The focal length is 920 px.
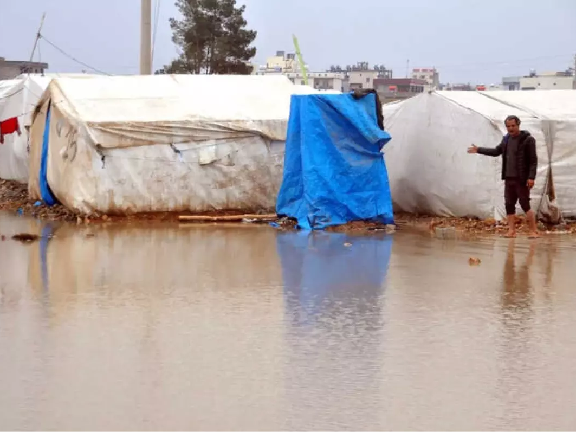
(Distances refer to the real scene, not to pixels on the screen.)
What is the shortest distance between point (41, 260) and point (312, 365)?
5.29 m

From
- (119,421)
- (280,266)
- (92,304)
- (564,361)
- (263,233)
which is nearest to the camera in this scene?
(119,421)

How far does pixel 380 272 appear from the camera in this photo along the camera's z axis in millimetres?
9793

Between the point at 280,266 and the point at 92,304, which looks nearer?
the point at 92,304

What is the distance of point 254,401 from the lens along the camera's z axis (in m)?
5.33

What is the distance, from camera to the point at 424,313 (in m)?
7.77

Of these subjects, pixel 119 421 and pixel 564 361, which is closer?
pixel 119 421

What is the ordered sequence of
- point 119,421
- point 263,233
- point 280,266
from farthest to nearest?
point 263,233 → point 280,266 → point 119,421

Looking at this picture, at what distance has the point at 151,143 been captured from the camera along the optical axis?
1460 cm

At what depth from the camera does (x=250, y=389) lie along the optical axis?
5538mm

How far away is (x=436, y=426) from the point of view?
16.3 feet

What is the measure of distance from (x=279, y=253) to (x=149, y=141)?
14.1ft

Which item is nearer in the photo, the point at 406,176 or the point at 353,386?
the point at 353,386

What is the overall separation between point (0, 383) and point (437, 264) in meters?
5.91

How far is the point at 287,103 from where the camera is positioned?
16.1m

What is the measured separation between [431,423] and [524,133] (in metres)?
7.96

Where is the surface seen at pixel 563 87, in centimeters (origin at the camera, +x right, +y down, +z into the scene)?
(1745, -814, 5863)

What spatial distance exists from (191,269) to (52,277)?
148 centimetres

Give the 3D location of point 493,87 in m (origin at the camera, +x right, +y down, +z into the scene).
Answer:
(11.23, -7.02, 50.54)

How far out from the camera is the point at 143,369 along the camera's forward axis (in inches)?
233

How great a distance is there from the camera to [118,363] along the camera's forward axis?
6050 millimetres

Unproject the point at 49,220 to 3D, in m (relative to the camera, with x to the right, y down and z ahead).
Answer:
(-3.80, 0.07, 14.69)

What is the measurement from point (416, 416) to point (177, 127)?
402 inches
